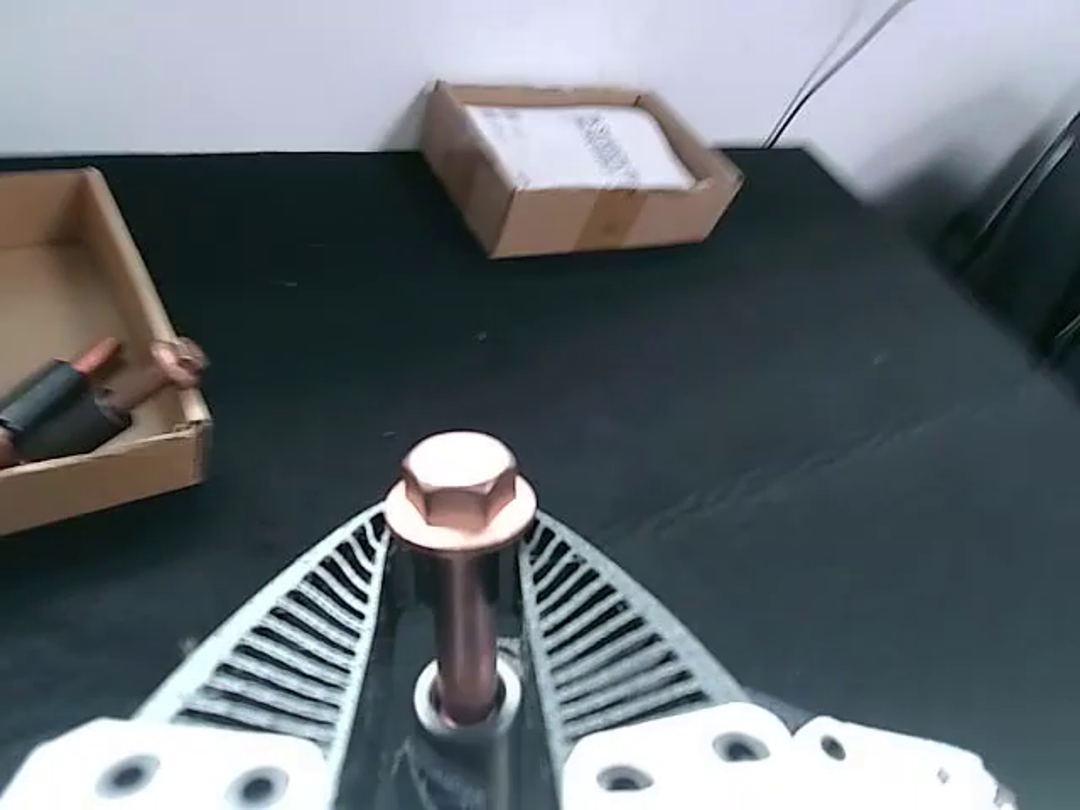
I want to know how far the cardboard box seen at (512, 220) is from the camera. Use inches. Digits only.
16.8
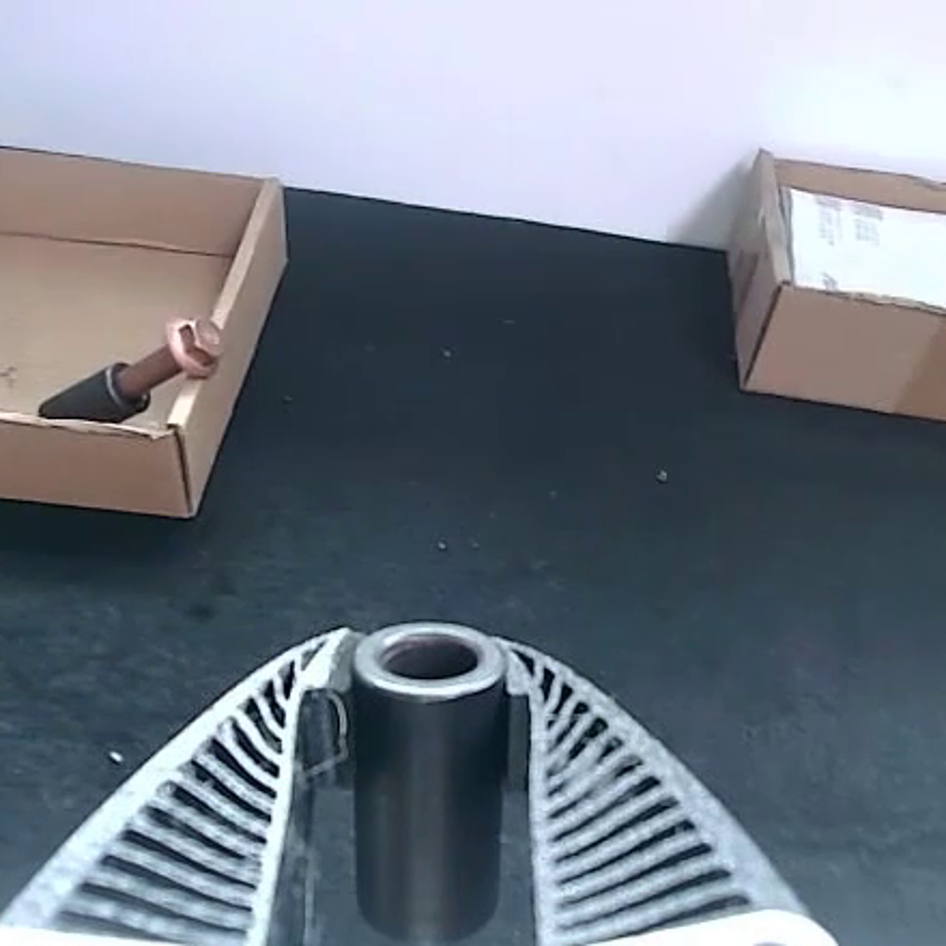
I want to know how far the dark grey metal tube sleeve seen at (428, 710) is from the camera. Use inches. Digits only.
4.4
